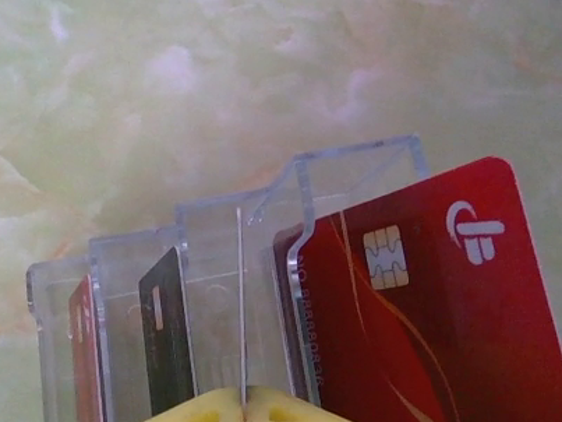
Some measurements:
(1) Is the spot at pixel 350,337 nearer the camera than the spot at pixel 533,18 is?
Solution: Yes.
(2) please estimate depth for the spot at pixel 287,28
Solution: Roughly 0.215 m from the viewpoint.
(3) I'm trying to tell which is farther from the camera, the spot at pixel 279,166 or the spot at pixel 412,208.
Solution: I think the spot at pixel 279,166.
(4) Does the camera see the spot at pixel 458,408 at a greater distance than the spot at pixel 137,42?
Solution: No.
